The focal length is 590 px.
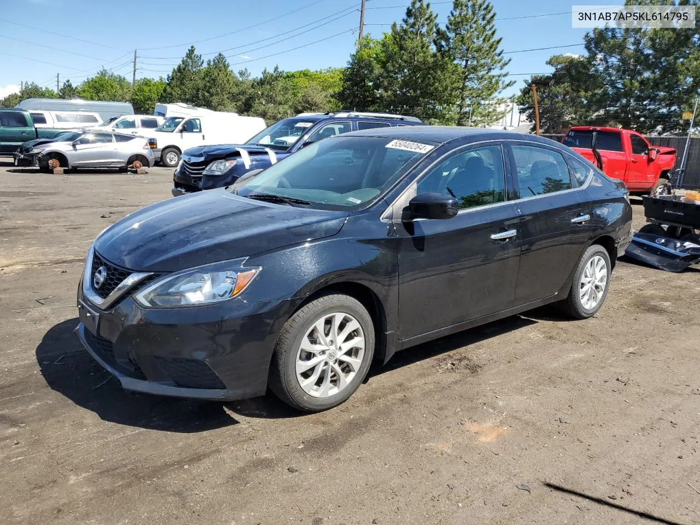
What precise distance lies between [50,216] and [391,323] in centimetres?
881

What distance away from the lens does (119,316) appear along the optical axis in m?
3.20

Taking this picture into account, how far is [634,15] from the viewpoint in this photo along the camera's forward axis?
43.9 m

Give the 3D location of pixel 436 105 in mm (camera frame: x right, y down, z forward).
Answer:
(6963, -12667, 47375)

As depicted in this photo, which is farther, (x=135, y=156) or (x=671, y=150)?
(x=135, y=156)

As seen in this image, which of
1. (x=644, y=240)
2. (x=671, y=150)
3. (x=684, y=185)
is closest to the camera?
(x=644, y=240)

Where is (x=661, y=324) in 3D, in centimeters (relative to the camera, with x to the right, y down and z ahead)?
(299, 59, 562)

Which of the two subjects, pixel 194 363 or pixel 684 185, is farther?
pixel 684 185

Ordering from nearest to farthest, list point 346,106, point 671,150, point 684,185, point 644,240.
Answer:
point 644,240 → point 671,150 → point 684,185 → point 346,106

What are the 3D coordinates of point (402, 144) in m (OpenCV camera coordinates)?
(0.39, -0.88, 4.37)

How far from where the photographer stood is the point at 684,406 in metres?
3.91

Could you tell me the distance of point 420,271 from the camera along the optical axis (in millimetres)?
3875

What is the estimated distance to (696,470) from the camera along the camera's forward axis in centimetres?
315

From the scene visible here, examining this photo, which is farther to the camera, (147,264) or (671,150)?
(671,150)

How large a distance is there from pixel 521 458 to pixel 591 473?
0.36 meters

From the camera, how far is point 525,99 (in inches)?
2670

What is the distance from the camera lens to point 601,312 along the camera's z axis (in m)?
5.89

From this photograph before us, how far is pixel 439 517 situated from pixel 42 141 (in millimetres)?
21213

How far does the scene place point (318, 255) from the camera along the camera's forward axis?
338 centimetres

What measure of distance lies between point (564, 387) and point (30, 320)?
170 inches

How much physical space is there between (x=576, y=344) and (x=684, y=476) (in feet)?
6.28

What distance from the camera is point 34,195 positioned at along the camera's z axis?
13391 millimetres

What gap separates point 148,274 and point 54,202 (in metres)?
10.6
